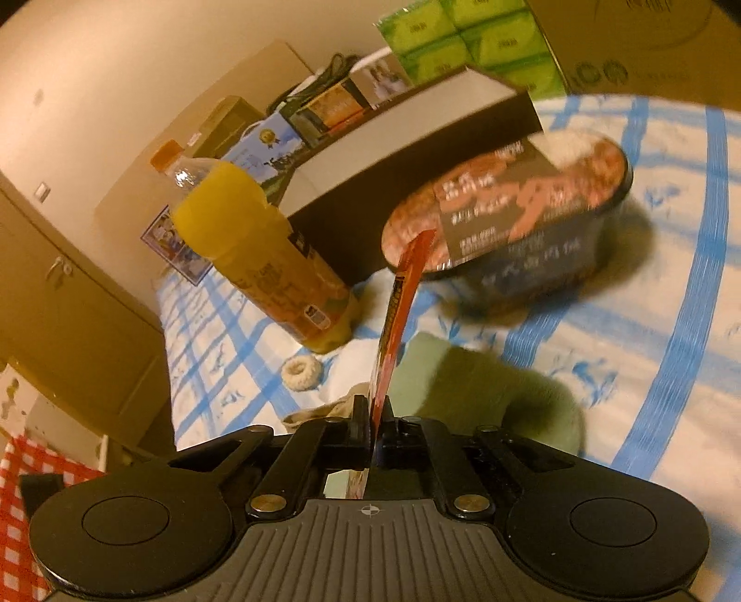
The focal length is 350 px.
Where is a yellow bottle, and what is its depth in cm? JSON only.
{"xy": [225, 218], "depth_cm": 27.5}
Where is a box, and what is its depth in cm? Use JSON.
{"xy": [420, 23], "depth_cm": 42.4}
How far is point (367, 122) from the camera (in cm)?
49.3
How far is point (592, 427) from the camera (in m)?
0.180
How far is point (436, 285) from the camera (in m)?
0.243
